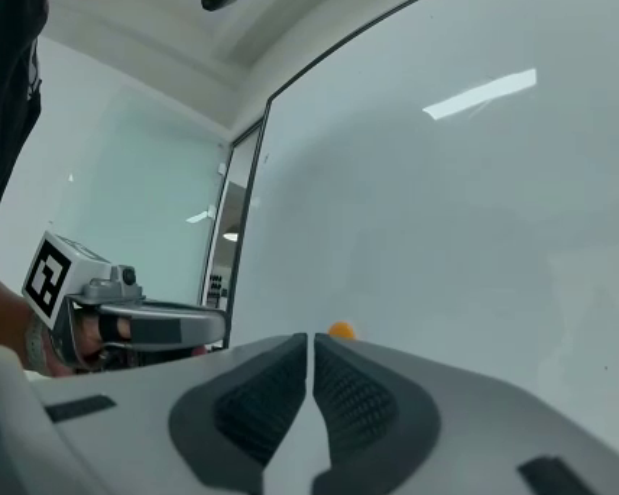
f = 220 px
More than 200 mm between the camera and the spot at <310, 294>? yes
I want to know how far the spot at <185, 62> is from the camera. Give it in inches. 57 in
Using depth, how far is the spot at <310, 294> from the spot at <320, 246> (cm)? 6 cm
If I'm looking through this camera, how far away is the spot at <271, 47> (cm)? 161 cm
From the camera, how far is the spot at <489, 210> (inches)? 6 in
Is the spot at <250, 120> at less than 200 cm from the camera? yes
